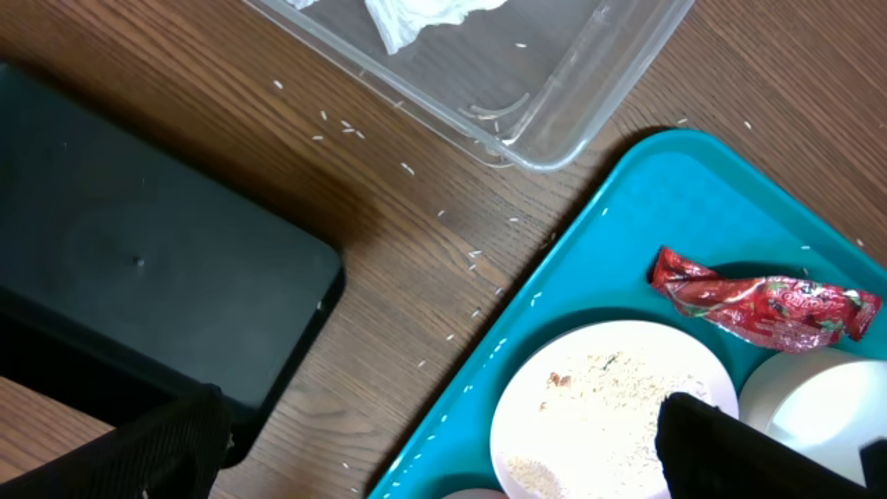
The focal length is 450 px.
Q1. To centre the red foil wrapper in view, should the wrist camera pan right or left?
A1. Right.

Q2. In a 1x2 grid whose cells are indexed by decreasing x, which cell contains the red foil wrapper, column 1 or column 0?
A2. Column 0.

